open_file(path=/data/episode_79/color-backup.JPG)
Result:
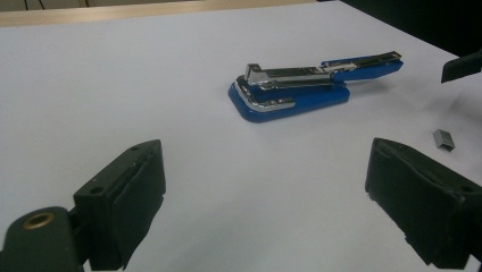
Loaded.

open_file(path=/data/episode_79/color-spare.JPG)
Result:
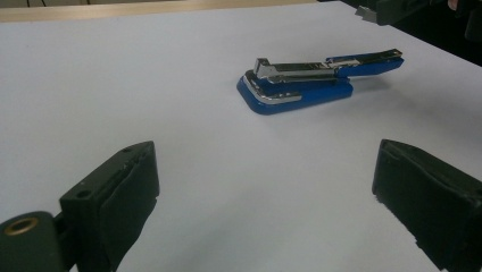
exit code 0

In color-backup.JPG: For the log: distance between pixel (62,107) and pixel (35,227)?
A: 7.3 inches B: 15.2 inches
A
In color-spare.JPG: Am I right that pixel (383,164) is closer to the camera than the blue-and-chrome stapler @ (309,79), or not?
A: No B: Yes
B
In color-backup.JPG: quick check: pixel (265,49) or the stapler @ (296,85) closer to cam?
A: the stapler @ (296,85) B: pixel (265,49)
A
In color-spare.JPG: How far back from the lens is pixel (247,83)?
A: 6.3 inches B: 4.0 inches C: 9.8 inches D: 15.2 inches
C
